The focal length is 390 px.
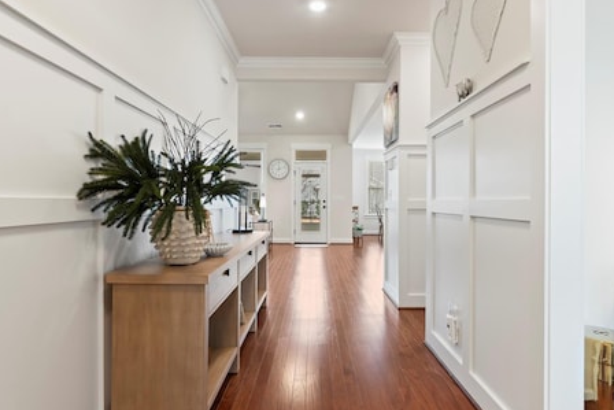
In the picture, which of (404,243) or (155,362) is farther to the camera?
(404,243)

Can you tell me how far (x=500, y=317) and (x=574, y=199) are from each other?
0.61m

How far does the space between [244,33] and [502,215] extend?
295 cm

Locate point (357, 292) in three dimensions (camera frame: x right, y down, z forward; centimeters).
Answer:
(54, 93, 422)

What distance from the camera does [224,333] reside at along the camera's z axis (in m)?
2.27

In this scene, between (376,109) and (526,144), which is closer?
(526,144)

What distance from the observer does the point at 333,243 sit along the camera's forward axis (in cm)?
891

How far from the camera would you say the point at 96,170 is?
4.72 feet

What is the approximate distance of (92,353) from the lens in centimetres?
150

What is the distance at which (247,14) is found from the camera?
10.6ft

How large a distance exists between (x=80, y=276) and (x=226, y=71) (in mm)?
2884

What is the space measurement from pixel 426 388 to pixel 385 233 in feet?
7.92

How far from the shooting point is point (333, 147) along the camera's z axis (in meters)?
8.99

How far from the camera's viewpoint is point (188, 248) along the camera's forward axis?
1.72 meters

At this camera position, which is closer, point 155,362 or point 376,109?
point 155,362

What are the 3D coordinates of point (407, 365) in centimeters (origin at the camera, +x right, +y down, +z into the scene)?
(61, 96, 236)

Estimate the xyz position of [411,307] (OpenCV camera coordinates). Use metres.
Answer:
(0.97, 0.94, 3.61)

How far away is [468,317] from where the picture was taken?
1.99 meters

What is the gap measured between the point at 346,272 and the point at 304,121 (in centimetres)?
399

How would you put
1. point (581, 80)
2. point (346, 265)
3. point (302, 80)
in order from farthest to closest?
1. point (346, 265)
2. point (302, 80)
3. point (581, 80)

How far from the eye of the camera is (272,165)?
9.06 meters

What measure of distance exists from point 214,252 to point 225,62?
248cm

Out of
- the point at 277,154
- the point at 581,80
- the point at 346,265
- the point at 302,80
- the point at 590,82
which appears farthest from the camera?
the point at 277,154
